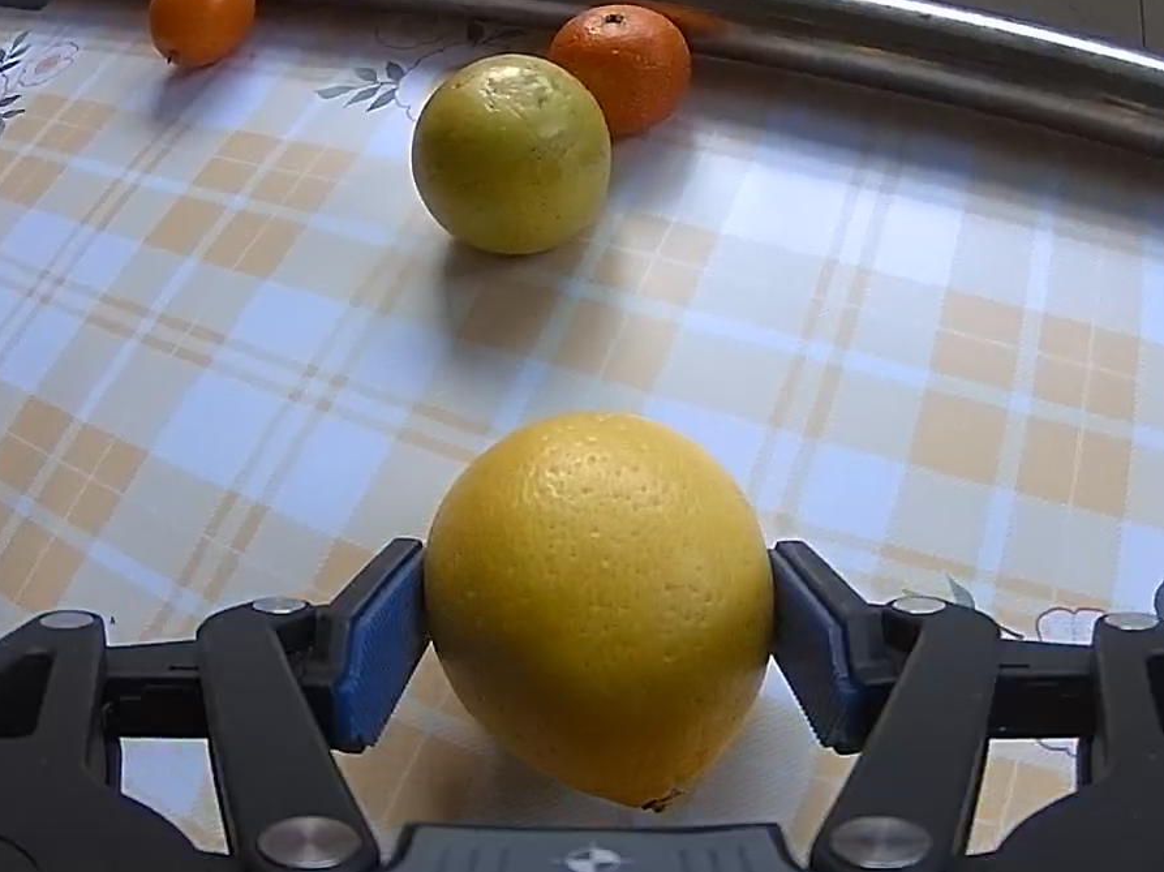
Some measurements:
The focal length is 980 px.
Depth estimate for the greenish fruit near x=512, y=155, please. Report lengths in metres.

0.214 m.

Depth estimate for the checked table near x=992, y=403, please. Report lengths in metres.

0.198 m.

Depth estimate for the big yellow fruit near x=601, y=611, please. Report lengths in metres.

0.114 m.

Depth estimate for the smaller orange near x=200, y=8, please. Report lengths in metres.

0.289 m.

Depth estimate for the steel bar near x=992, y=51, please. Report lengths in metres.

0.238 m.

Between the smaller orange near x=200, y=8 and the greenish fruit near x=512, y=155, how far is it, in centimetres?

14.9 cm.

